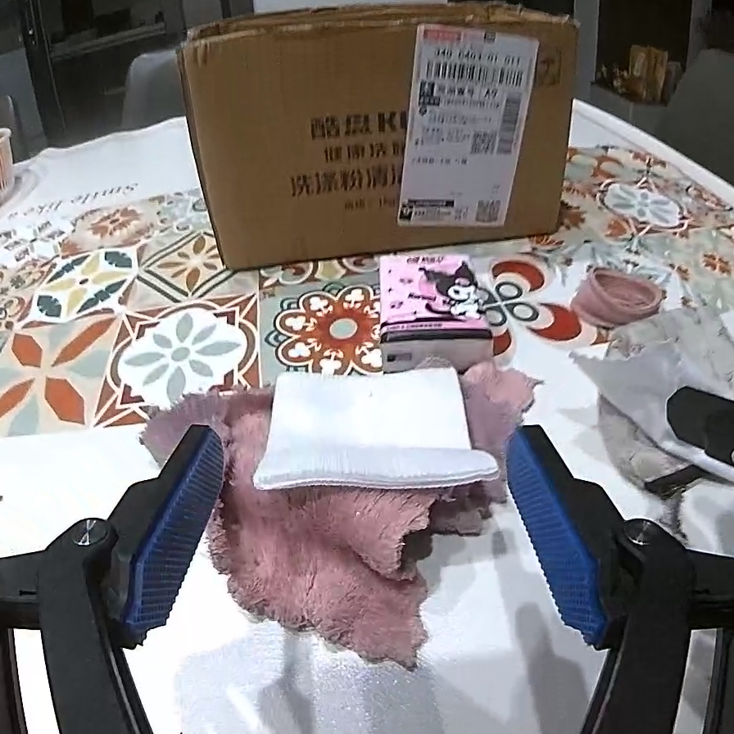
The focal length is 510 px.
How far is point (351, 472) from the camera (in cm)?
14.4
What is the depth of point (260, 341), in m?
0.263
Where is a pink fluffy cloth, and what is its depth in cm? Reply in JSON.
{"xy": [313, 557], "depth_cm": 15.3}
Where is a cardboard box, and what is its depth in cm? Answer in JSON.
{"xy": [299, 102], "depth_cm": 25.5}
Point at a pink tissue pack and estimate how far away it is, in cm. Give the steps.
Location: (432, 298)
Endpoints: (380, 313), (483, 311)
Size in pixels = √((483 − 380)² + (313 − 311)²) = 103 px
Real size ≈ 4.8 cm
Depth = focal length × real size / size in pixels = 510 × 4.8 / 103 = 23.8 cm
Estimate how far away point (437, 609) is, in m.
0.145
